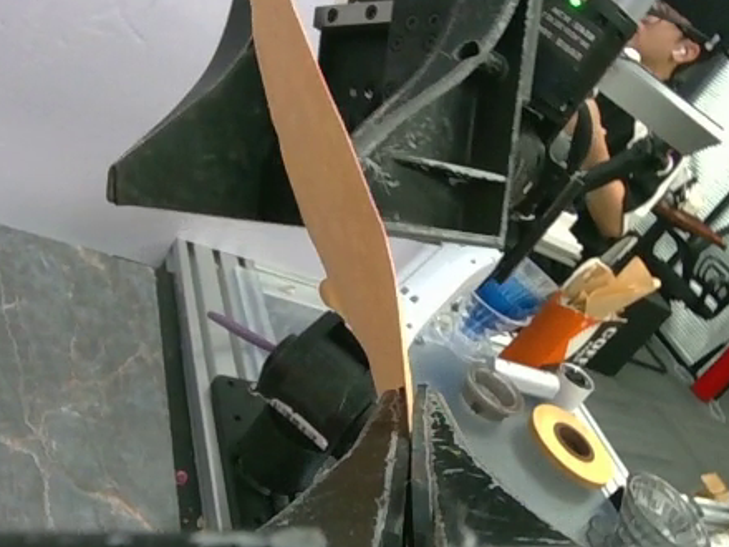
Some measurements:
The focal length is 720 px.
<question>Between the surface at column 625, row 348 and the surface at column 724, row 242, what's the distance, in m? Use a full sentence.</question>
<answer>The actual distance between the surface at column 625, row 348 and the surface at column 724, row 242 is close to 0.731 m.</answer>
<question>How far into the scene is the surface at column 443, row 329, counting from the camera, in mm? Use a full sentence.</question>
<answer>From the lens, the surface at column 443, row 329 is about 908 mm away.</answer>
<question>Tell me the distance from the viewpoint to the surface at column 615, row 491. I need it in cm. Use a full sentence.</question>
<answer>From the viewpoint of this photo, the surface at column 615, row 491 is 81.7 cm away.</answer>
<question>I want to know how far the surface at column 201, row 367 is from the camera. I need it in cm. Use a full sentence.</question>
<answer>The depth of the surface at column 201, row 367 is 62.8 cm.</answer>
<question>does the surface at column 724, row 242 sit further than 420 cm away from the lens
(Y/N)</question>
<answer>N</answer>
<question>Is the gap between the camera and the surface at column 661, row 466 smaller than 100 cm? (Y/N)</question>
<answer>N</answer>
